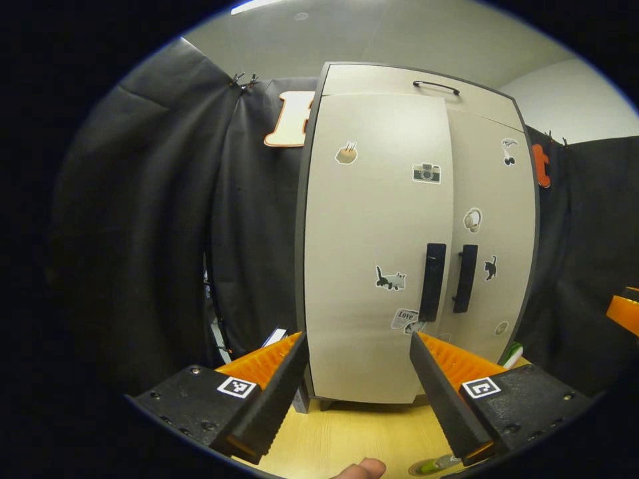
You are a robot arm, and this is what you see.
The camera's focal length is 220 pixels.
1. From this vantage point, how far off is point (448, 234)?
Looks like 27.4 centimetres.
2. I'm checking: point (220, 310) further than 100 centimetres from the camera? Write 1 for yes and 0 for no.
0
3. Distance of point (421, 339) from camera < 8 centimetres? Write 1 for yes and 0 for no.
0
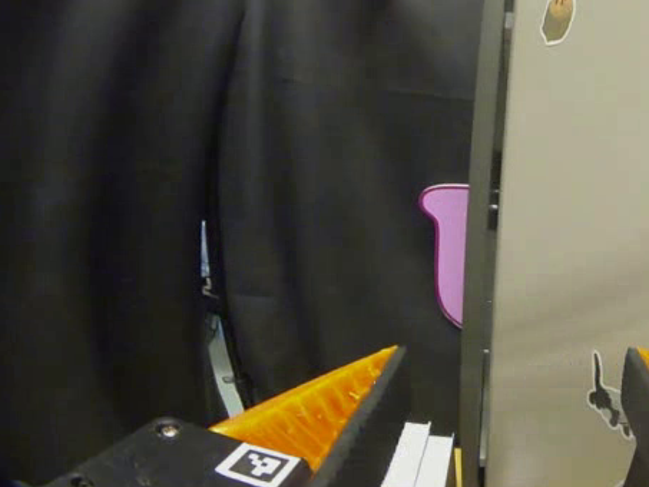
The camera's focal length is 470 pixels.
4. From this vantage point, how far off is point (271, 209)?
Looks like 73.2 centimetres.
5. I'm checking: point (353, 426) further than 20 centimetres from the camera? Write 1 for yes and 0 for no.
0
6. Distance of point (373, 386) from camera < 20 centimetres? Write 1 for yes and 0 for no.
1
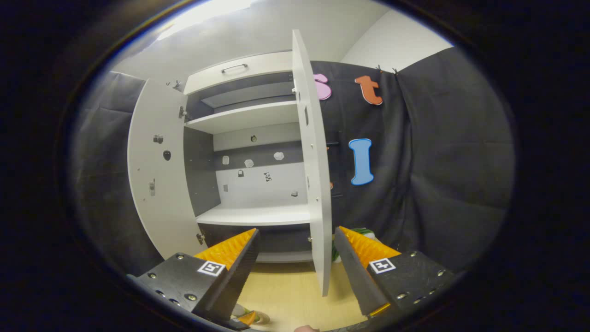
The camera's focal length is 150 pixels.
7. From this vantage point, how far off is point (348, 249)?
Looks like 10.0 centimetres.
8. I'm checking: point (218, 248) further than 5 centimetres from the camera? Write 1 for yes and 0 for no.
1
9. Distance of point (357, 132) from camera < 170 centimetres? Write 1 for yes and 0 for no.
1
